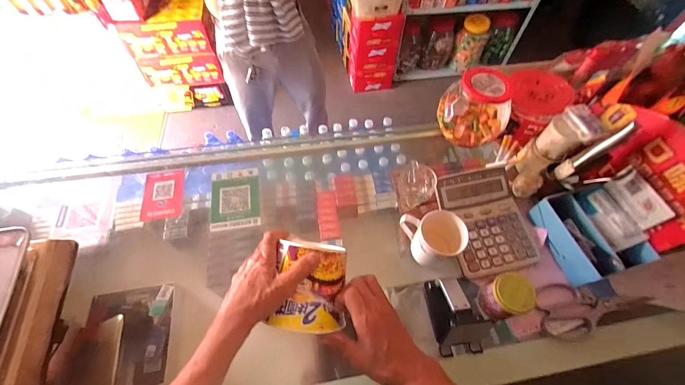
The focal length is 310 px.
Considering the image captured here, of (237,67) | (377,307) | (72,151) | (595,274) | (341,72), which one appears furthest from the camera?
(341,72)

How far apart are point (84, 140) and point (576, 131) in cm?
223.6

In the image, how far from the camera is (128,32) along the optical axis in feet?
5.114

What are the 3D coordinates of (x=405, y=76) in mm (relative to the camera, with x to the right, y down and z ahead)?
(424, -780, 2054)

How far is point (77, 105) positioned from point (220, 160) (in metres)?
1.526

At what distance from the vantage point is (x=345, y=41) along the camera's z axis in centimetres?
206.8

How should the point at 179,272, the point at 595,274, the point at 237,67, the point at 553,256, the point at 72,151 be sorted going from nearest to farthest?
the point at 595,274
the point at 553,256
the point at 179,272
the point at 237,67
the point at 72,151

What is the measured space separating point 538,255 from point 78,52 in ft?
6.857

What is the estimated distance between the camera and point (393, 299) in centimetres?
73.0

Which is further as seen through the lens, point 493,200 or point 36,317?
point 493,200

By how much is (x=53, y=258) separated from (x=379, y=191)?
673 mm

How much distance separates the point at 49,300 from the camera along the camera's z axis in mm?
462

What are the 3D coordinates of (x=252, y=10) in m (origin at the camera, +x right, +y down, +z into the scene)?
(-0.267, -0.542, 0.913)

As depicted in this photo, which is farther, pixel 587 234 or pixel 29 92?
pixel 29 92

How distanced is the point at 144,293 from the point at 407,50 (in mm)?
1854

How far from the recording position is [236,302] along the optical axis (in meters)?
0.381

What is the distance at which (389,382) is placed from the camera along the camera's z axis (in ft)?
1.245

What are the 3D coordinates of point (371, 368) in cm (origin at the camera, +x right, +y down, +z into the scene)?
(3.7, 22.2, 38.6)

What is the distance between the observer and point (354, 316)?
0.392 metres

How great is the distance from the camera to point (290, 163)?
3.380ft

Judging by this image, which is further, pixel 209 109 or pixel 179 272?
pixel 209 109

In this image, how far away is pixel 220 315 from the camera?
14.81 inches

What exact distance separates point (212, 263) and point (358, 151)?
58.5cm
